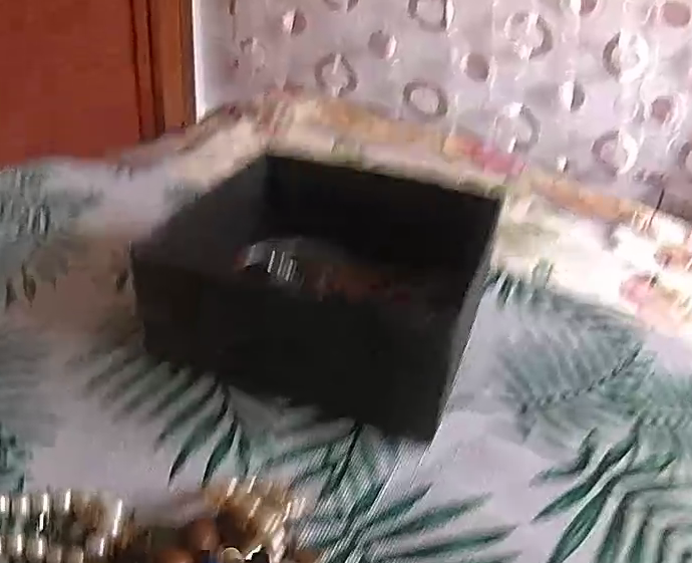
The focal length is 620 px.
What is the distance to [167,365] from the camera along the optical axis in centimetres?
25.7

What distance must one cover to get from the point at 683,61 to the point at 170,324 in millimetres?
1971

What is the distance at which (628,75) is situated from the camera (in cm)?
176.2

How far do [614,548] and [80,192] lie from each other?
39.5 cm

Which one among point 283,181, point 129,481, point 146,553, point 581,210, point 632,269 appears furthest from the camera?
point 581,210

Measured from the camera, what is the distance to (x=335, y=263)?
1.046 feet

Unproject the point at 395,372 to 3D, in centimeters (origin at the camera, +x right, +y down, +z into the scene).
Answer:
(1.7, 3.1, 21.5)

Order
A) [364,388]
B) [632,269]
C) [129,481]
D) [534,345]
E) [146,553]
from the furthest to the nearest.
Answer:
[632,269] → [534,345] → [364,388] → [129,481] → [146,553]

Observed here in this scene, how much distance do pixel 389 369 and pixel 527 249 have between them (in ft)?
2.895

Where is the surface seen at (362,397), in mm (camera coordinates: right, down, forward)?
(6, 43, 226)

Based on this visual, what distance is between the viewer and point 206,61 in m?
2.314

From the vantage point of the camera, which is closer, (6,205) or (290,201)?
(290,201)

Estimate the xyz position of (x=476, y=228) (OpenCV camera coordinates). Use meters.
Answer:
(0.064, -0.027, 0.298)

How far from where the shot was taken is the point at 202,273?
22.2 cm

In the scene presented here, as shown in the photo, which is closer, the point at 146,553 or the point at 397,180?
the point at 146,553

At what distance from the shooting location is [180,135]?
126.8 centimetres

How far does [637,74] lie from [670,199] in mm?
417

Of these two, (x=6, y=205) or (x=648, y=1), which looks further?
(x=648, y=1)

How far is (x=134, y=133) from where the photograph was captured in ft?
4.431

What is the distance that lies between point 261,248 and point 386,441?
13.6 cm

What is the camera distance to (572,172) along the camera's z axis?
198.6cm

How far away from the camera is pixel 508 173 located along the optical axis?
133.5cm

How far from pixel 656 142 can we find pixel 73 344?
1993mm
